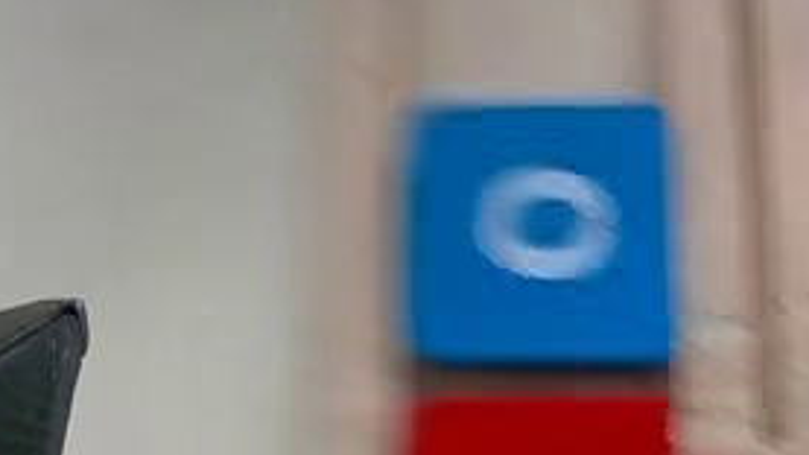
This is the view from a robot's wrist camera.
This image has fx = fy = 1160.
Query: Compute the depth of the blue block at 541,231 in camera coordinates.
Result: About 13.6 centimeters
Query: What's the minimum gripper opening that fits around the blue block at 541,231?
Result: About 3.1 centimeters
